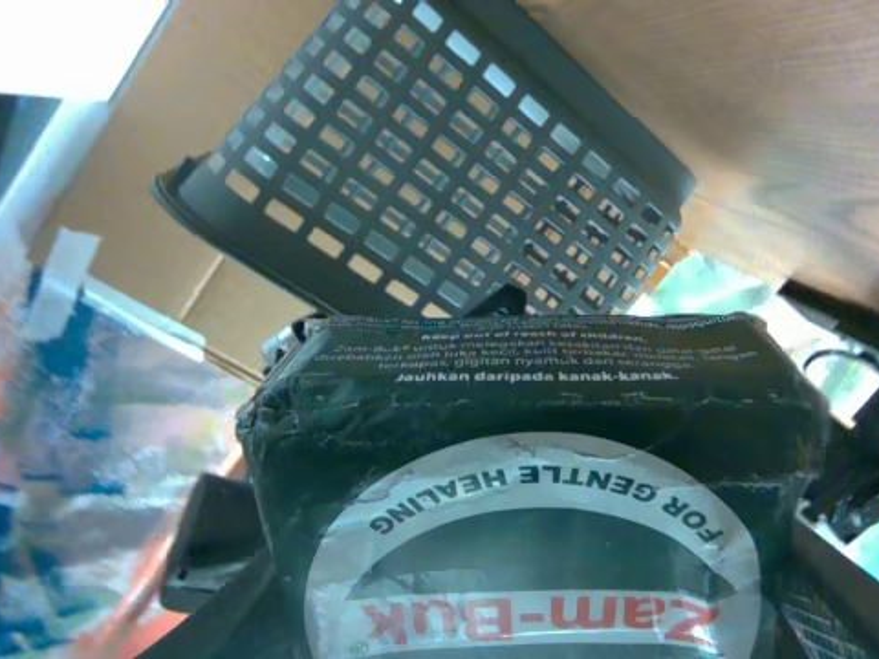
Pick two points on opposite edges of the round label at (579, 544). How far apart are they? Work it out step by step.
Real span ≈ 5.1 cm
Edges: (319, 544), (753, 545)
Apparent span = sqrt((753 - 319)^2 + (545 - 544)^2) = 434 px
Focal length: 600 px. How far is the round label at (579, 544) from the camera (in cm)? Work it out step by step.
Depth = focal length * real span / apparent span = 600 * 5.1 / 434 = 7.1 cm
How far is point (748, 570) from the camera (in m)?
0.069
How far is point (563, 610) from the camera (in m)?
0.072
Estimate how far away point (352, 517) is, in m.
0.068
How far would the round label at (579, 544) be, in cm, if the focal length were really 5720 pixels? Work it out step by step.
Depth = focal length * real span / apparent span = 5720 * 5.1 / 434 = 67.2 cm
